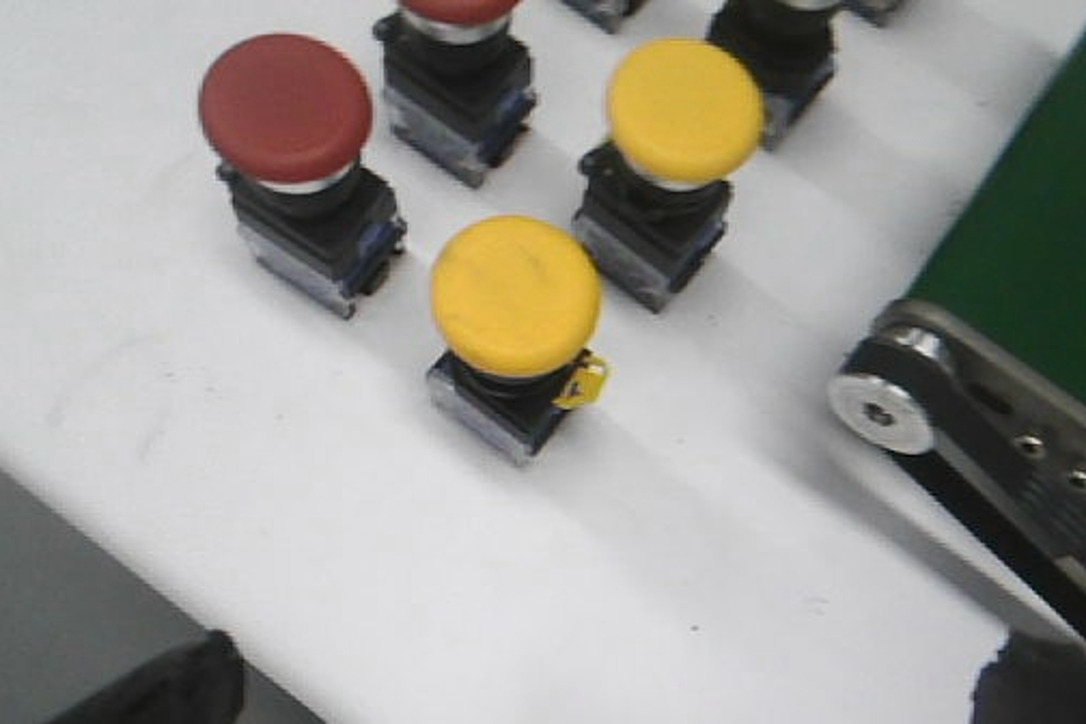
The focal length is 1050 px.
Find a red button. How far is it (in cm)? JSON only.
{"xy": [285, 113], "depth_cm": 23.6}
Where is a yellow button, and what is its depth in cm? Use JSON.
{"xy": [684, 102], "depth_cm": 25.0}
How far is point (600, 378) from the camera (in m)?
0.27
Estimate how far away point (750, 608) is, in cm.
29.3
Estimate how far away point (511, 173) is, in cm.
32.1
